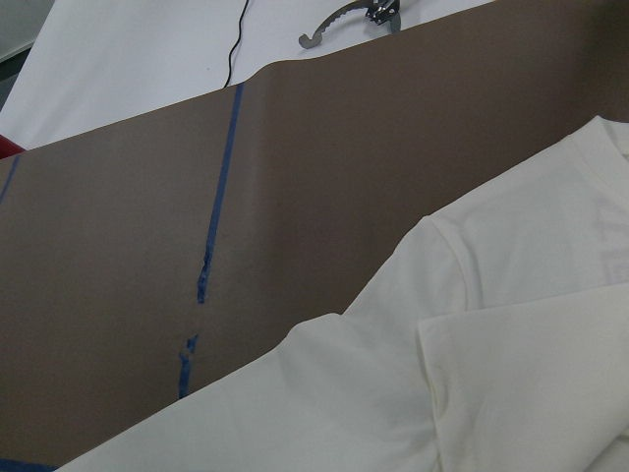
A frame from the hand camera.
### How much is the distance from the surface at <63, 297> to the surface at <251, 91>? No need to be exact.
30 cm

### How much farther than the surface at <559, 156> is the surface at <314, 69> from the camera? No need to be exact.
15 cm

### If I'm looking through this camera, how far away is the surface at <251, 91>? No need to be exact.
50 cm

### Calculate the distance from the surface at <86, 71> to the surface at <559, 156>. No need to be exact.
92 cm

### Straight-line distance, the surface at <314, 69> to the surface at <482, 107>? No need to be exact.
18 cm

